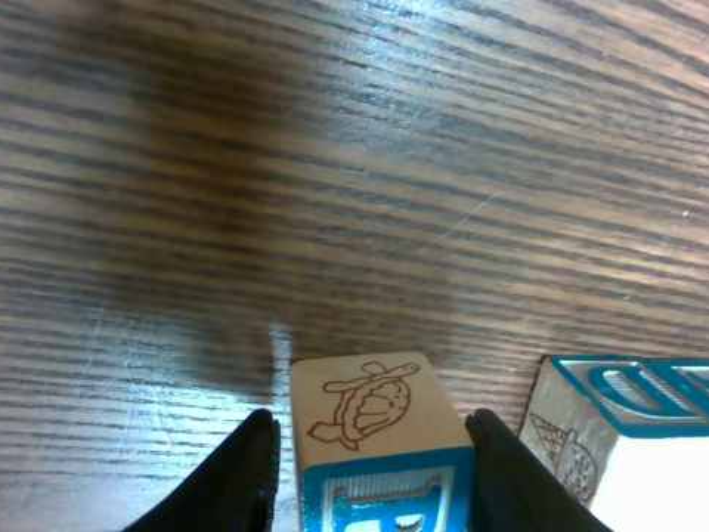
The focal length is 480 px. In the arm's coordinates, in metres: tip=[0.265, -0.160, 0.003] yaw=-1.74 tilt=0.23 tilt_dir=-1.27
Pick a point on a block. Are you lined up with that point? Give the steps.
Block: pixel (384, 451)
Spot straight below the gripper: (360, 437)
Gap right in the image ≈ 0.001 m
Gap up in the image ≈ 0.010 m (measured in the arm's xy plane; from this camera angle, the point appears below the landing spot)
Image right, in the arm's axes = (cos(yaw), sin(yaw)) = (cos(-1.74), sin(-1.74)) = (-0.168, -0.986)
Image up, in the arm's axes = (-sin(yaw), cos(yaw)) = (0.986, -0.168)
Move = gap right × image right + gap up × image up = 0.001 × (-0.168, -0.986) + 0.010 × (0.986, -0.168) = (0.010, -0.003) m
Target = tip + move = (0.265, -0.160) + (0.010, -0.003) = (0.275, -0.163) m
Distance to move = √(0.010² + (-0.003)²) = 0.010 m
Lined up (within 0.02 m)? 0.010 < 0.02, so yes
